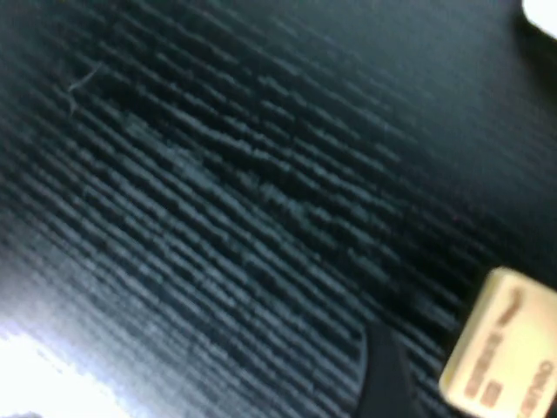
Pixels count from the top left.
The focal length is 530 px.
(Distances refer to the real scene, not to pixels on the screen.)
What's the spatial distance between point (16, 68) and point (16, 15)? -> around 15 millimeters
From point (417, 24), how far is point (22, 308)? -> around 134 millimeters
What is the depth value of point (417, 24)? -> around 140 millimeters
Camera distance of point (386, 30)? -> around 140 millimeters
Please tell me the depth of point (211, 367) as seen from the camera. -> around 145 millimeters
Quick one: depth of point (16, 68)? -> around 149 millimeters
